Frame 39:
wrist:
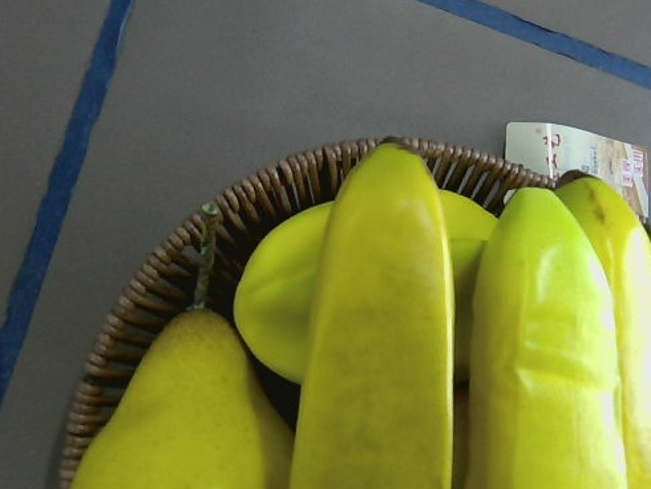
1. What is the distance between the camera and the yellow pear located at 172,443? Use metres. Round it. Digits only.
0.17
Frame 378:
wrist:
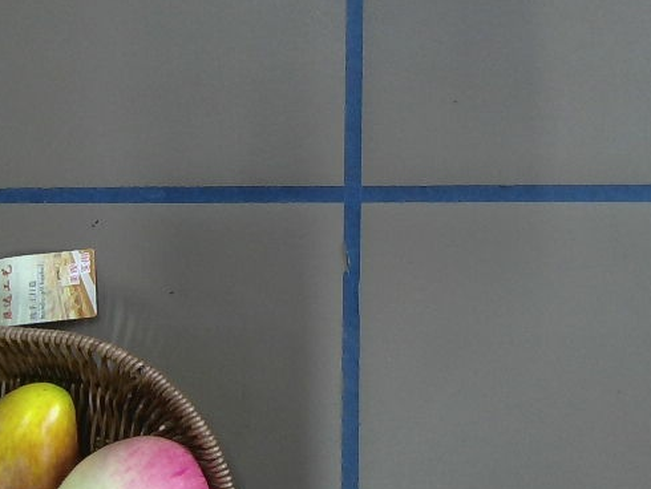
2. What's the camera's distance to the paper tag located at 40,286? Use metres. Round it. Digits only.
0.37
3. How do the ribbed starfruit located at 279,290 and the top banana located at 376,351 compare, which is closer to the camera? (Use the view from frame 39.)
top banana
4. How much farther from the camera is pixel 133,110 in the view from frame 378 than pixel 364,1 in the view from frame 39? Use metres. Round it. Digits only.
0.11
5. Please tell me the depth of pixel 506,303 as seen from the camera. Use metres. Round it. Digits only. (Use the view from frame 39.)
0.17
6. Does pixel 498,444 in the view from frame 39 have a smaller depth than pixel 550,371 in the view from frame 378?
Yes
